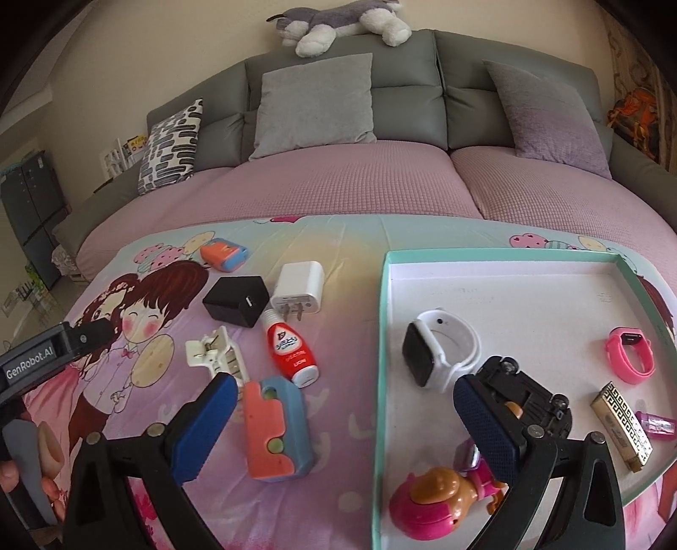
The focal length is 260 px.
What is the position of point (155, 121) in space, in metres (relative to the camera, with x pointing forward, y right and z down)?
(0.830, -0.956, -0.907)

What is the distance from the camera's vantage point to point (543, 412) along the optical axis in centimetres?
10.4

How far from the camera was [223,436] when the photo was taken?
6.10 inches

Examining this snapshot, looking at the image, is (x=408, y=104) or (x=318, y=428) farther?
(x=408, y=104)

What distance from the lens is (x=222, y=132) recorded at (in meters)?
0.849

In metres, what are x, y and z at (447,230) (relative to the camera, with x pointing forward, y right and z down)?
(0.285, 0.123, -0.081)

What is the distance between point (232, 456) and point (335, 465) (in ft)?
0.237

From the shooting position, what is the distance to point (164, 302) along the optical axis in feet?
0.867

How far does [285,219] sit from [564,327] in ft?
1.216

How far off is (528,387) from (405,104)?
0.893 m

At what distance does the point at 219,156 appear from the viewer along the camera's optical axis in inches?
35.11

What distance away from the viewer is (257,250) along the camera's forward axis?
12.23 inches

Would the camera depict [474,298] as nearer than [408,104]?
Yes

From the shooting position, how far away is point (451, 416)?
0.142 m

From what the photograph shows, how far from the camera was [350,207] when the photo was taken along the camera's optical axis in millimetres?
394

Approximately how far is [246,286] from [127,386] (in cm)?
17.3

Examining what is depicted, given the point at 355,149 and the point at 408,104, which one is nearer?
the point at 355,149

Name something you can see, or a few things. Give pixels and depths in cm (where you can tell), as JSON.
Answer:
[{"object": "grey sofa", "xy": [402, 67]}, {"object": "white watch", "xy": [440, 351], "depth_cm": 13.9}, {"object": "teal tray", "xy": [380, 338]}, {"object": "plush husky", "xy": [338, 20]}]
